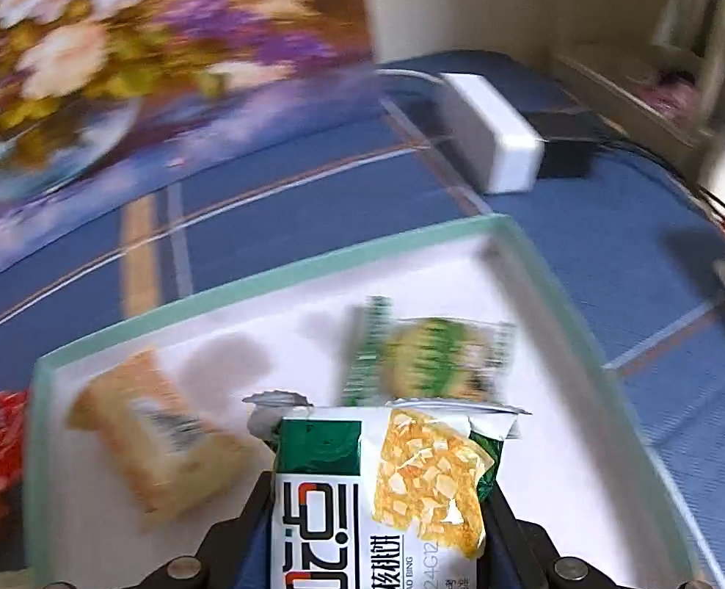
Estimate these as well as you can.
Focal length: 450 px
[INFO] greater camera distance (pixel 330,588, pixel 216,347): pixel 216,347
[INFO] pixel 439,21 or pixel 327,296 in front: pixel 327,296
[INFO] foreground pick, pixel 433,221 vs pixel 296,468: pixel 296,468
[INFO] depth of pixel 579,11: 42 cm
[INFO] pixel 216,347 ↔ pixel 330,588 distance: 19 cm
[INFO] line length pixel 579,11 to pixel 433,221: 39 cm
